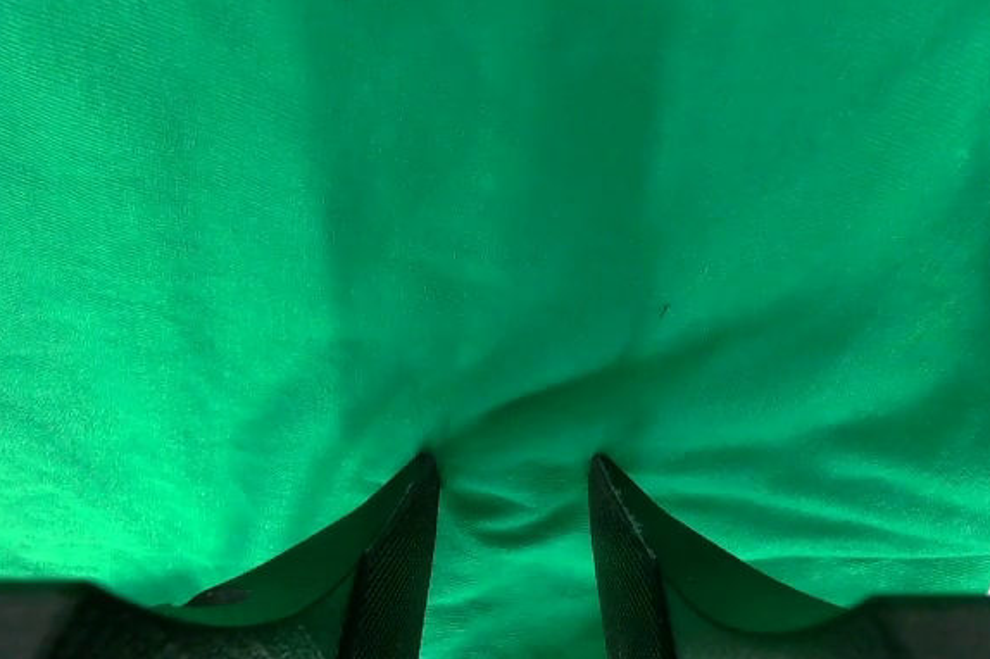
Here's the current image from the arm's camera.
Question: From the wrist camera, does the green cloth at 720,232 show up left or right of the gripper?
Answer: right

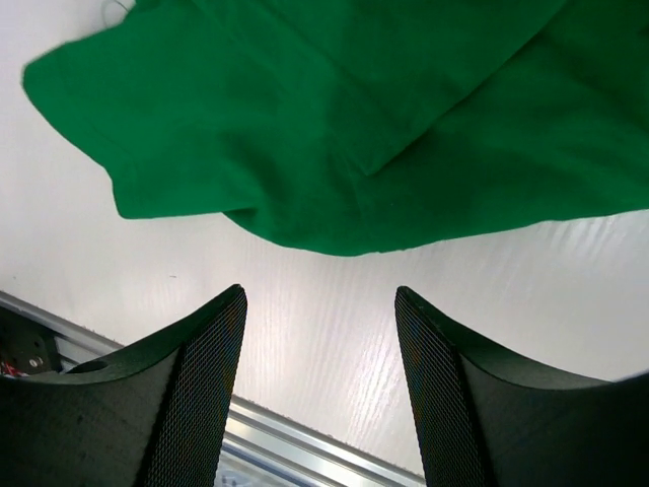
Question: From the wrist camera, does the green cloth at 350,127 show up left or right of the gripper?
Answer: right

